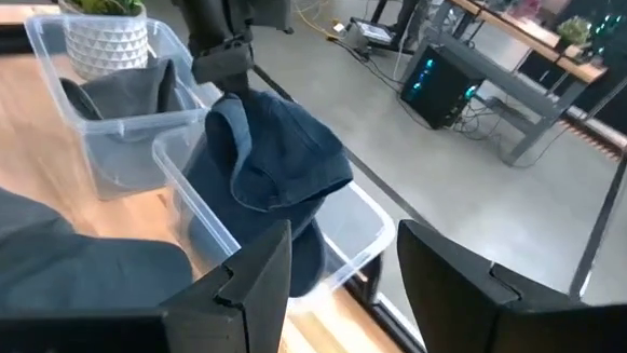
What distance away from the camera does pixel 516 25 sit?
242.1 centimetres

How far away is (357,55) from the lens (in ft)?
11.107

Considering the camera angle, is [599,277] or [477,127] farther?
[477,127]

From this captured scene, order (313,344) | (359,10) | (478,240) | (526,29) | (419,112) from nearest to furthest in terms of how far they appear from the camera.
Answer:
(313,344) < (478,240) < (526,29) < (419,112) < (359,10)

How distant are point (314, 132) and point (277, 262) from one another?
1.099 feet

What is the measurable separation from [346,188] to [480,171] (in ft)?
7.968

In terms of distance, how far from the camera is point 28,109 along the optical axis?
0.549m

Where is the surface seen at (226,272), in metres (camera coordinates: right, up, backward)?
(-0.018, -0.019, -0.071)

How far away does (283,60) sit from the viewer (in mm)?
2854

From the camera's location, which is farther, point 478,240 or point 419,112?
point 419,112

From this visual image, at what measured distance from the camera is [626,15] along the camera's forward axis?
8.177 feet

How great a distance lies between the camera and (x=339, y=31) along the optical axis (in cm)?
360.1

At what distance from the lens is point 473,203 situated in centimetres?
223.1

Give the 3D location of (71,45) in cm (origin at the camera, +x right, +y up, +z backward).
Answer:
(-41.1, 22.2, -58.9)

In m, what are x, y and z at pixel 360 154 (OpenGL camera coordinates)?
(0.305, 0.138, -2.227)

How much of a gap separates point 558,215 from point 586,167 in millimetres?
1147

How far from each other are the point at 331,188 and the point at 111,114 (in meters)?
0.387

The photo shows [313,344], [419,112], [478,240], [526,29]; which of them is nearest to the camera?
[313,344]

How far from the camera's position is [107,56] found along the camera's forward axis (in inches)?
22.64

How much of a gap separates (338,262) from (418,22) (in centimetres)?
342.6

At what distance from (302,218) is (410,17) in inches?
134.58

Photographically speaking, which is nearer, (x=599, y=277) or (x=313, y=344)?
(x=313, y=344)

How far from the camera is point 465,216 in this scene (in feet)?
6.906
